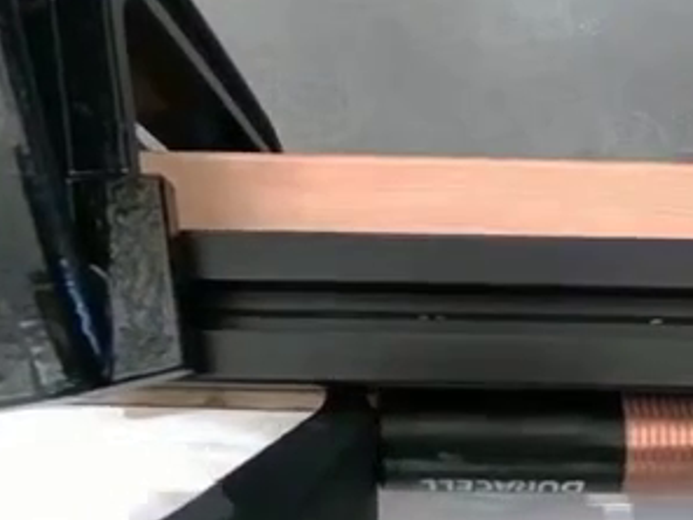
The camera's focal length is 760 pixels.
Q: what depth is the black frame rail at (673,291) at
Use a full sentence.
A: The depth of the black frame rail at (673,291) is 8.5 cm.
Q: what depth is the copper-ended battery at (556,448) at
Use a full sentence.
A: The depth of the copper-ended battery at (556,448) is 8.9 cm.
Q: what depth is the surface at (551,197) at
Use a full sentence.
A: The depth of the surface at (551,197) is 9.1 cm.
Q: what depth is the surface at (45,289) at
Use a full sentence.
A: The depth of the surface at (45,289) is 8.7 cm.
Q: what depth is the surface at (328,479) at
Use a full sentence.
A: The depth of the surface at (328,479) is 7.7 cm.
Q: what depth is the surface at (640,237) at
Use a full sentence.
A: The depth of the surface at (640,237) is 8.6 cm.
